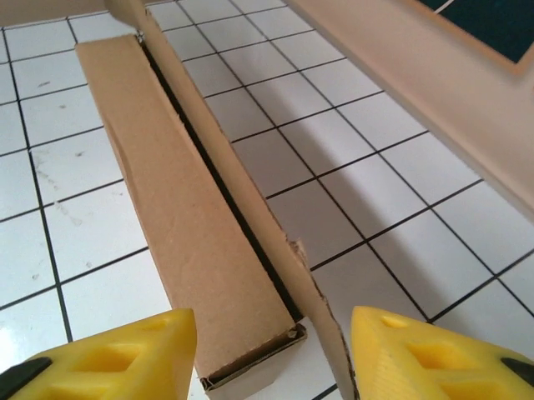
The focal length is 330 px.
To line the gripper up with the cardboard strip located at column 212, row 272, it needs to move 2.9 cm left.
Taken left-right from the claw, the box located at column 229, row 266 is located 2.1 cm left.
The axial distance from the jaws to the box located at column 229, row 266 is 6.6 cm.
